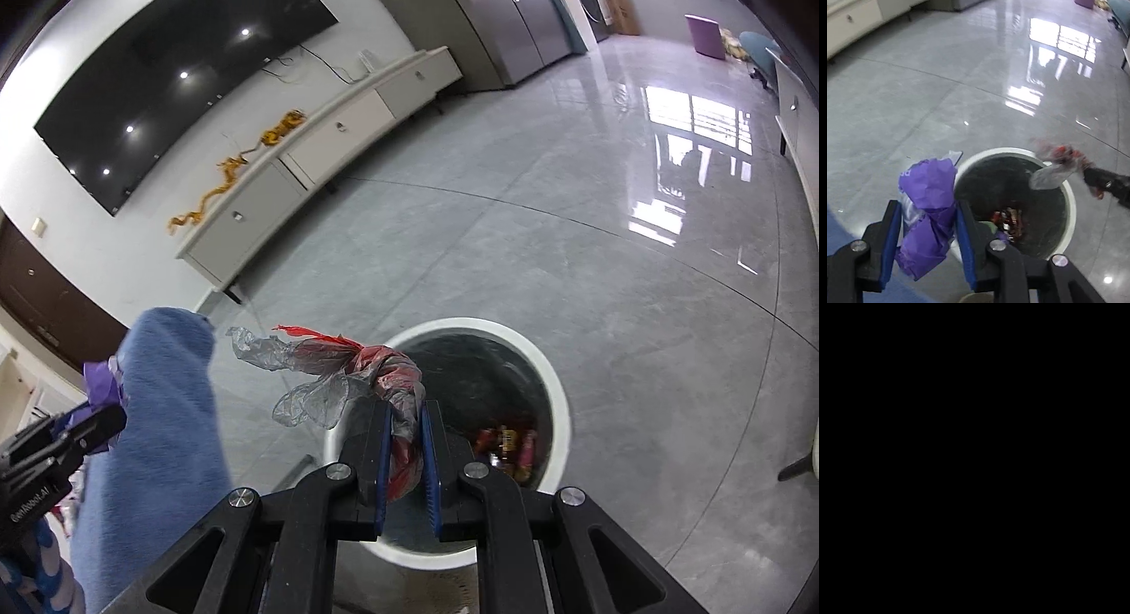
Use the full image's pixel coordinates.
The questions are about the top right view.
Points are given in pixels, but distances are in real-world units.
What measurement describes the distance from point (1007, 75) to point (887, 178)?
2.505 feet

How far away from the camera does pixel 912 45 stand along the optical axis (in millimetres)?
1245

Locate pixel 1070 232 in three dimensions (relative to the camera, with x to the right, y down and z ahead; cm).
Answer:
(16.9, 13.9, 32.9)

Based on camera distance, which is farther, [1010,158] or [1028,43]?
[1028,43]

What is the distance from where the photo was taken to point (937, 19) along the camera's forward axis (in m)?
1.558

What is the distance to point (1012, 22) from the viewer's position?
4.992 feet

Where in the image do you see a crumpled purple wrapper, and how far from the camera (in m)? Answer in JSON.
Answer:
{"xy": [927, 194], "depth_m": 0.106}

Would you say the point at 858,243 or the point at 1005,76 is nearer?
the point at 858,243

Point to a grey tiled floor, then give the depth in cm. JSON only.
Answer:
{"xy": [931, 84], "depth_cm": 97.6}

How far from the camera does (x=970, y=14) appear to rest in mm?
1619

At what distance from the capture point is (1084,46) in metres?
1.344

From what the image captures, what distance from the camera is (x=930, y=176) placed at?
110 millimetres

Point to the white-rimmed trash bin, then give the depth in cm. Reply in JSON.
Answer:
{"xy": [1070, 194], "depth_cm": 37.0}

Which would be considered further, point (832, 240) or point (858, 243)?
point (832, 240)

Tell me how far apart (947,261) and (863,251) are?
1.739 feet

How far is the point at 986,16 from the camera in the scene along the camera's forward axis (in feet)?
5.270

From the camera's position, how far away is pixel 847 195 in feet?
2.029

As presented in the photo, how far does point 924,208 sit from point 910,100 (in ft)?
2.920

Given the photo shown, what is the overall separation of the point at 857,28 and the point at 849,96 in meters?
0.613

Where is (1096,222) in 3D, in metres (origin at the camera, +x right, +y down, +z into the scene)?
(0.414, 0.231, 0.604)
